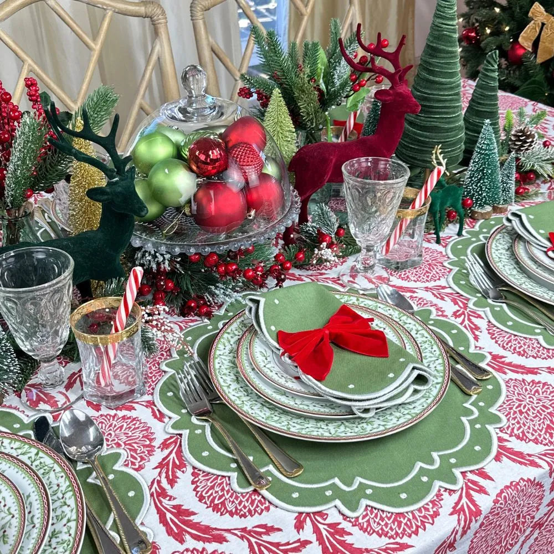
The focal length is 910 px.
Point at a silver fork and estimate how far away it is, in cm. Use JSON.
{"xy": [206, 414], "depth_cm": 103.5}
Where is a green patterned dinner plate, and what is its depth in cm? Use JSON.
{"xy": [328, 426], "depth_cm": 98.9}
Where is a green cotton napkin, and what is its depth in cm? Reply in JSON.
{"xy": [345, 364], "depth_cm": 105.0}
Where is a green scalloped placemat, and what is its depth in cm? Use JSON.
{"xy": [350, 462], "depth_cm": 97.2}
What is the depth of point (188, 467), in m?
0.978
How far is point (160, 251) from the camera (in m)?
1.189
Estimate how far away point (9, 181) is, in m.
1.130
